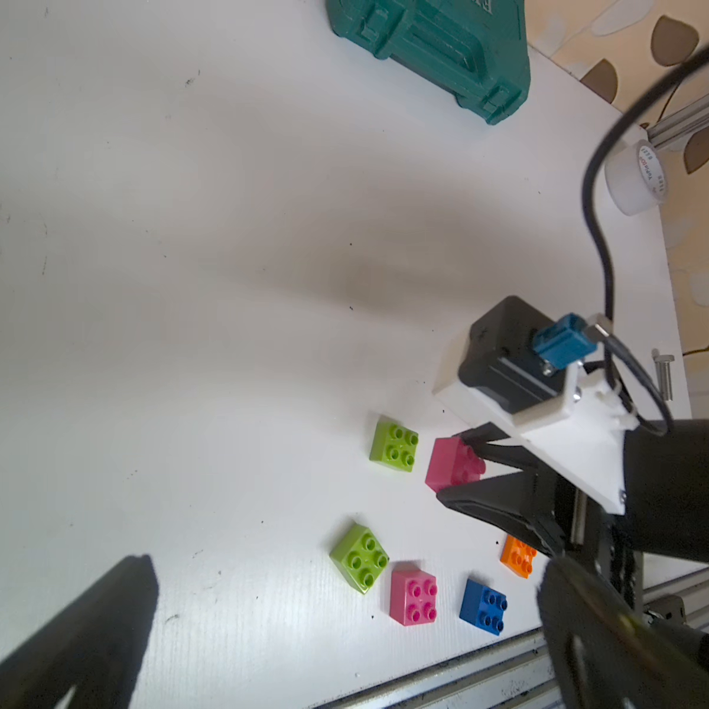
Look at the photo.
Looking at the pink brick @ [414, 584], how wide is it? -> ~3.7 centimetres
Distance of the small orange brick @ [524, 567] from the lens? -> ~38.4 centimetres
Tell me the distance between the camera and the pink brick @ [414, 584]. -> ~30.9 centimetres
